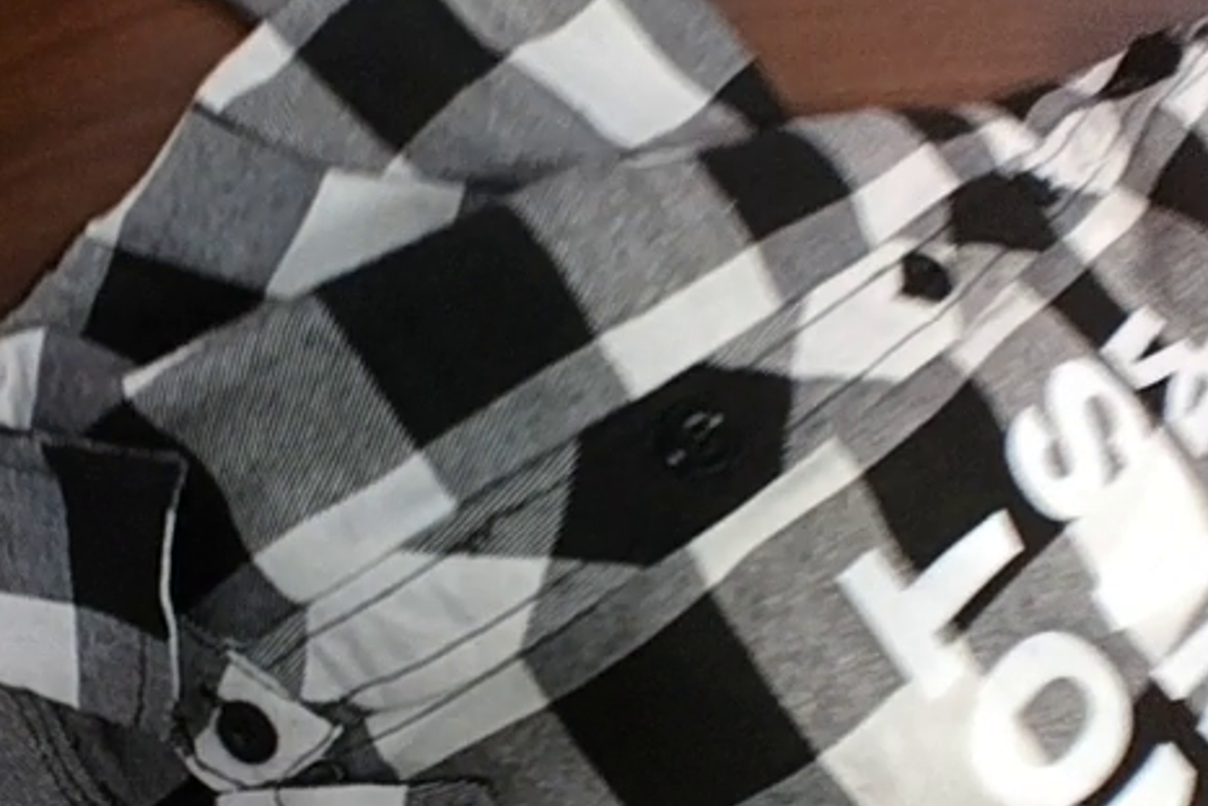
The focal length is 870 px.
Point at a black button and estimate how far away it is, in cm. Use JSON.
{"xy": [696, 436], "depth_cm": 15.3}
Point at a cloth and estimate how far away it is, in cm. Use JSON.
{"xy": [633, 519], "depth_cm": 15.1}
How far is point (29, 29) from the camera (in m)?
0.19
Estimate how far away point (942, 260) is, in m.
0.17
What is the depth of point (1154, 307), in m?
0.18
